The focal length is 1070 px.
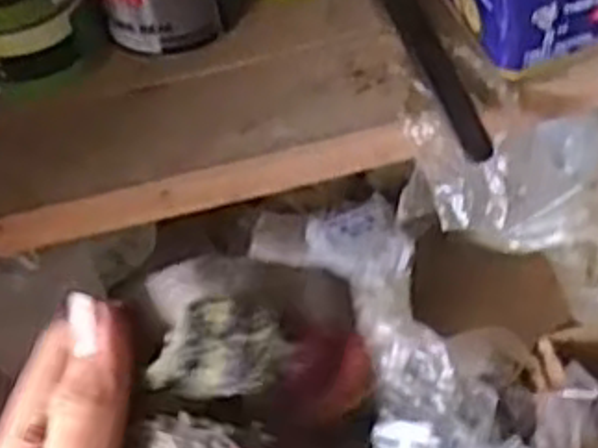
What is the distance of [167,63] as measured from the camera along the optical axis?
0.86 m

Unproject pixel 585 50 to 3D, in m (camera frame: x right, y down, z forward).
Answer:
(0.217, -0.131, 0.787)

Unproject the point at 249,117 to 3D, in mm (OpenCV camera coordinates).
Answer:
(-36, -80, 808)

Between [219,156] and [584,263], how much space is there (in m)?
0.47

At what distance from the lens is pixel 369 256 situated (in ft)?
3.40

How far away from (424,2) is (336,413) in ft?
1.89

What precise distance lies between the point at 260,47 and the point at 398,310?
289 mm

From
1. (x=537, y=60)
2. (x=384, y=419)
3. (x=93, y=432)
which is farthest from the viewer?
(x=384, y=419)

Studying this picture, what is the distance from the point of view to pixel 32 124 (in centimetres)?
85.8

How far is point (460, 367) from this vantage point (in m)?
0.99

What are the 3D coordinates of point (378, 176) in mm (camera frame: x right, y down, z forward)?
(82, -48, 1091)

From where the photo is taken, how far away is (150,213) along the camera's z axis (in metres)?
0.81

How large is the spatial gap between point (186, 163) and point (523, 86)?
255 millimetres

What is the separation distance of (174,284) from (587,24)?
535 mm

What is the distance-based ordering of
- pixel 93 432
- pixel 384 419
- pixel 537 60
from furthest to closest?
1. pixel 384 419
2. pixel 537 60
3. pixel 93 432

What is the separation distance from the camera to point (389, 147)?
2.608 ft

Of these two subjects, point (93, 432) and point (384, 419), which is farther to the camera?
point (384, 419)

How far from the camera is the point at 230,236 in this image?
111.0 cm

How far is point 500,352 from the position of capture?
101.6 centimetres

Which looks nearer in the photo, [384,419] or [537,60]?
[537,60]

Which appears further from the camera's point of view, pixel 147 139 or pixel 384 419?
pixel 384 419

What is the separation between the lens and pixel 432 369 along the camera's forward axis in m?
0.99

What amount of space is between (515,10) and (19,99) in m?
0.39
